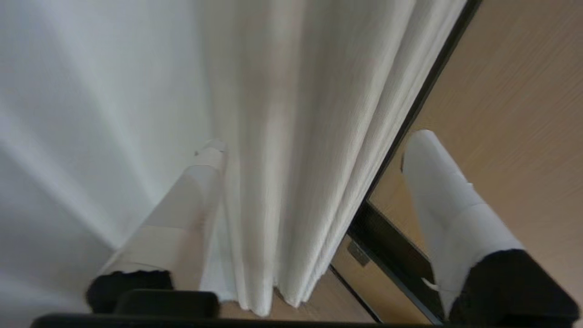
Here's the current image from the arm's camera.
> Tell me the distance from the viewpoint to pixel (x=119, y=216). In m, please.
Its depth is about 0.440 meters.
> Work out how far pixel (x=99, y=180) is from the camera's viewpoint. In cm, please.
The camera is 38.3 centimeters from pixel (x=99, y=180).
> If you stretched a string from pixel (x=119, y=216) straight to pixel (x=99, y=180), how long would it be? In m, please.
Approximately 0.081 meters.
